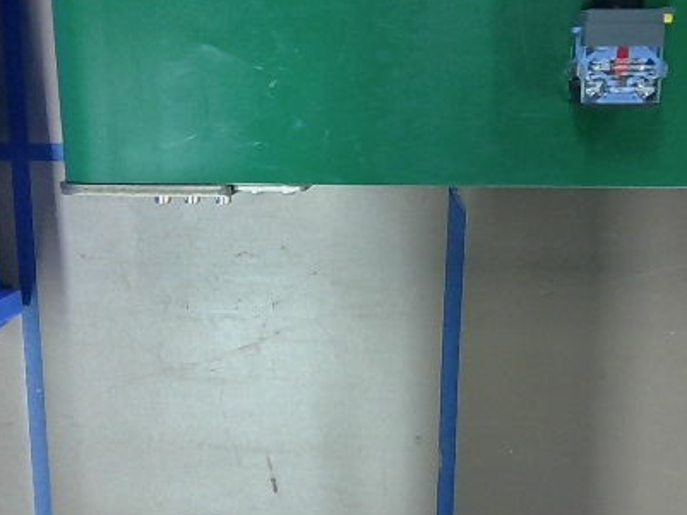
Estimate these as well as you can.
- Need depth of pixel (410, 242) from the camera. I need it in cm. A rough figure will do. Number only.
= 45
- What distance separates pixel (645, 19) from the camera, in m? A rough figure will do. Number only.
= 0.32
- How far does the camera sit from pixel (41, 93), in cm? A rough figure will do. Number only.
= 45
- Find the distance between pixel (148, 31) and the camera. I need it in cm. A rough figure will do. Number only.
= 37
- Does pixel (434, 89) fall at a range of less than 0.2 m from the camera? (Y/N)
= N
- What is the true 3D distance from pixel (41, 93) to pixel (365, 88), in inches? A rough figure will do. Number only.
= 8
